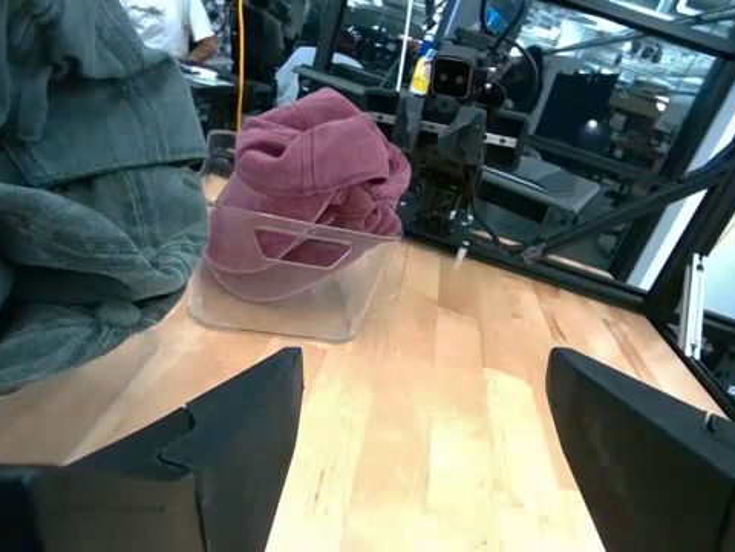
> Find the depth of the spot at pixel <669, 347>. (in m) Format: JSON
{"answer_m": 0.656}
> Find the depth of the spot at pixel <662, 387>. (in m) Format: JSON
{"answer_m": 0.541}
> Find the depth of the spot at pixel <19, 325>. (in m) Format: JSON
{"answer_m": 0.207}
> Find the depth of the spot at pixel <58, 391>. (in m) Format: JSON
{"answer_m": 0.296}
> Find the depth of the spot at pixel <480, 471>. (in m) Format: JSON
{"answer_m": 0.344}
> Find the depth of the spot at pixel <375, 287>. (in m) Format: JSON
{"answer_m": 0.549}
